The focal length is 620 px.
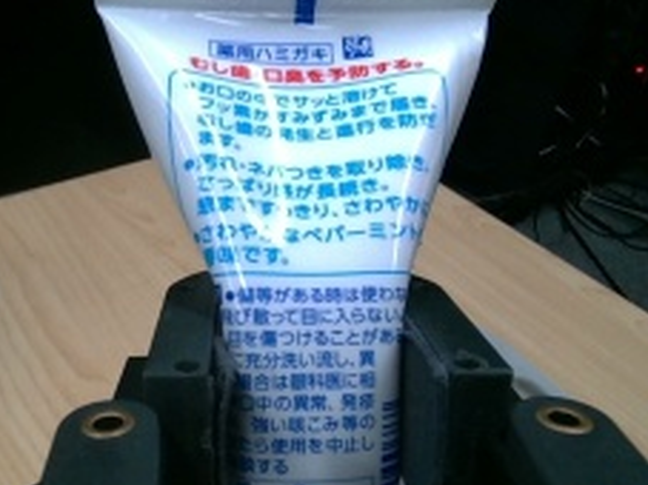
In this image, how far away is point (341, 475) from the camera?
86 mm

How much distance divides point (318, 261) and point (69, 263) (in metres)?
0.383

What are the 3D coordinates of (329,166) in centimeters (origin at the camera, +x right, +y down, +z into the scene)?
(0.1, -1.1, 9.0)

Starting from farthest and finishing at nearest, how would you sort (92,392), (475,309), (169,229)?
(169,229) → (475,309) → (92,392)

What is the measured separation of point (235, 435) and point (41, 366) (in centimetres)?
30.8

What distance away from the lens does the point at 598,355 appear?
42.0cm

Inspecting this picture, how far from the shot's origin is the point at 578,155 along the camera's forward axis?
1892mm

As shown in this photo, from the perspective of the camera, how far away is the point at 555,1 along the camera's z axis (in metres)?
1.503

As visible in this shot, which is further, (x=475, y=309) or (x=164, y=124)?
(x=475, y=309)

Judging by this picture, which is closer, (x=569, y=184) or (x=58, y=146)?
(x=58, y=146)

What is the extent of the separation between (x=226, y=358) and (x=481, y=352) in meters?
0.033

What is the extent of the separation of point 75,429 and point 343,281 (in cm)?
4.0

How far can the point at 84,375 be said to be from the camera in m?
0.348

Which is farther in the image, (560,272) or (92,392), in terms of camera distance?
(560,272)

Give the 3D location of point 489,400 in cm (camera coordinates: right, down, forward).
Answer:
(1.9, 1.9, 7.5)

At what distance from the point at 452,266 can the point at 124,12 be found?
0.410 metres

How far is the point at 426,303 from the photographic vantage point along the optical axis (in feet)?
0.303

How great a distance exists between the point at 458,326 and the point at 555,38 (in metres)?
1.625

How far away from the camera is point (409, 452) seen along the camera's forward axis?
8.6 centimetres

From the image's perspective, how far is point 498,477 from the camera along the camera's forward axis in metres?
0.074

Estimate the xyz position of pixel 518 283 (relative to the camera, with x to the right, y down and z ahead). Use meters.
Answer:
(0.140, 0.031, 0.471)

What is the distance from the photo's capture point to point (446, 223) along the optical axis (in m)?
0.527

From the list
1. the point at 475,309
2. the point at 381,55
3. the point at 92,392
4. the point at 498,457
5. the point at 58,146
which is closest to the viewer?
the point at 498,457
